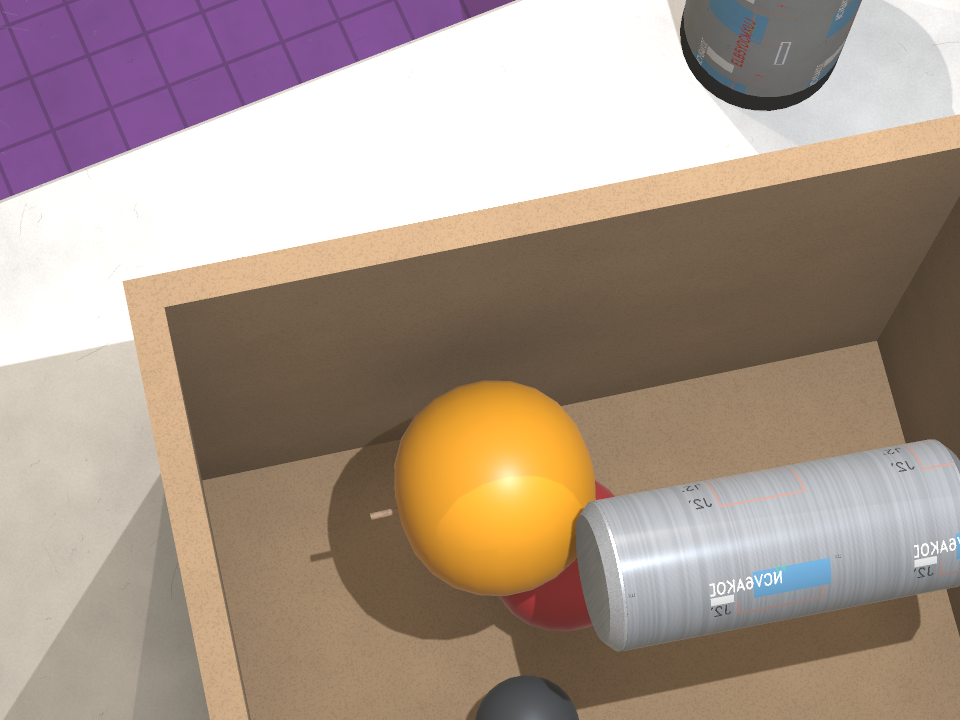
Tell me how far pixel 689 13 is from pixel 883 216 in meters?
0.195

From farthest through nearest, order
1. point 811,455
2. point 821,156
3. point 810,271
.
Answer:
point 811,455, point 810,271, point 821,156

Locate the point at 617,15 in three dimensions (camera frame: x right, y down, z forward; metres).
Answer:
(0.058, -0.144, 1.178)

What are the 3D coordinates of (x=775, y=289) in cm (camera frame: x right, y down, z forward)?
(10.9, -2.6, 103.5)

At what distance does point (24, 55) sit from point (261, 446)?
80.2 centimetres

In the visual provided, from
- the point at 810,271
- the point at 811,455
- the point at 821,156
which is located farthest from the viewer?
the point at 811,455

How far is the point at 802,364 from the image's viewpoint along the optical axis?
1132 millimetres

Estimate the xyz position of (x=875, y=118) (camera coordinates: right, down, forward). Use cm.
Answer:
(16.4, -10.0, 116.8)

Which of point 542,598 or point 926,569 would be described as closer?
point 926,569

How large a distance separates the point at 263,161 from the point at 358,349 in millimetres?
185

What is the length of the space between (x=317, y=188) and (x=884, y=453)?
11.17 inches

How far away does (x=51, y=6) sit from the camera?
183.0cm

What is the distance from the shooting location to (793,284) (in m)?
1.034

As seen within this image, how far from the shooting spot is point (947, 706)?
1092 mm

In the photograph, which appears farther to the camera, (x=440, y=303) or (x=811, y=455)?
(x=811, y=455)

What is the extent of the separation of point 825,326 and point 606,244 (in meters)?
0.184

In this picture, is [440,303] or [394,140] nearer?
[440,303]

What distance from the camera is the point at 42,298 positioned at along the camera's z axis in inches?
44.52

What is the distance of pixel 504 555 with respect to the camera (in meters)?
0.984

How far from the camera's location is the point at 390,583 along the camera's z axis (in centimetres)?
109.8

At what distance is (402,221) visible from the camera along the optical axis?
3.762ft

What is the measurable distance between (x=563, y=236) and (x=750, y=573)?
13.6 cm

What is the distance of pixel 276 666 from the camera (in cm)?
108.7
